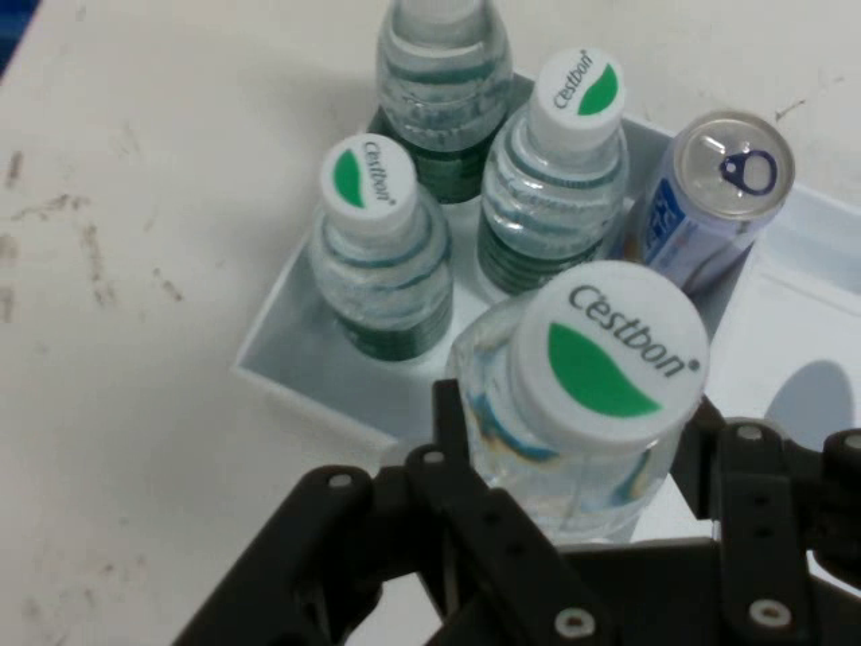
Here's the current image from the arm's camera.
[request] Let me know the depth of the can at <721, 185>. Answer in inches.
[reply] 12.8 in
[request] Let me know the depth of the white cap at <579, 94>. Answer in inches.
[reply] 10.6 in
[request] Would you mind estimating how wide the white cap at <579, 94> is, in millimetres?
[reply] 31 mm
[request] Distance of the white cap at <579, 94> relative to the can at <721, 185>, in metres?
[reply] 0.088 m
